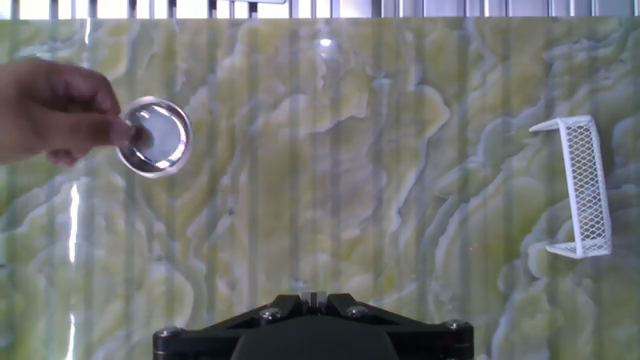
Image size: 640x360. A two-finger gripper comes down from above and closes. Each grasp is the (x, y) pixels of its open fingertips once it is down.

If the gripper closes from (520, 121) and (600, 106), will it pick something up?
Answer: No

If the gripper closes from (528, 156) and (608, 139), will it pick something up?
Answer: Yes

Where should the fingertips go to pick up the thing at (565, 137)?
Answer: [[538, 190], [584, 185]]

